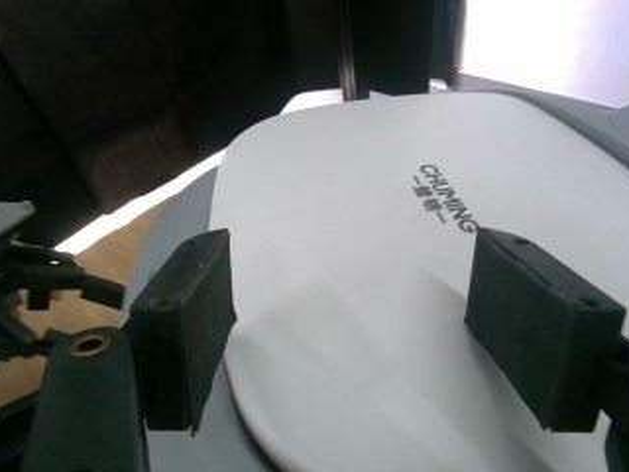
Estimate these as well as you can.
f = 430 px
[INFO] closest to lens, the spot at pixel (x=494, y=185) or the spot at pixel (x=160, y=46): The spot at pixel (x=494, y=185).
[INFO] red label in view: 0.
[INFO] the spot at pixel (x=337, y=256) observed depth: 14.2 cm.
